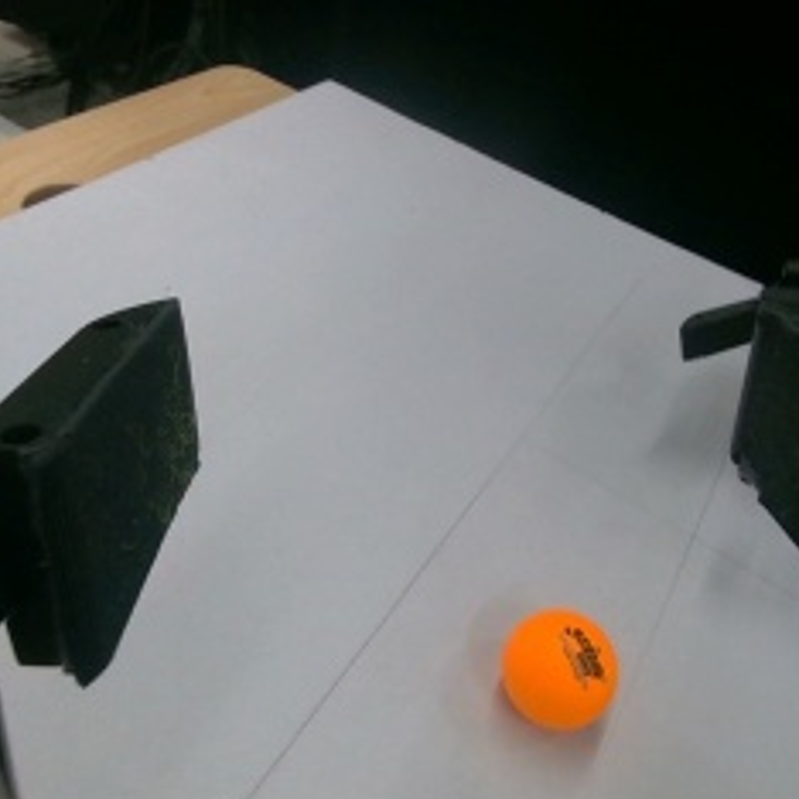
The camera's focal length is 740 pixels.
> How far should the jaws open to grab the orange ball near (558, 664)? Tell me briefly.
3.9 cm or so.
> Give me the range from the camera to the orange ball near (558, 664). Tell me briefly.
About 24.4 cm.
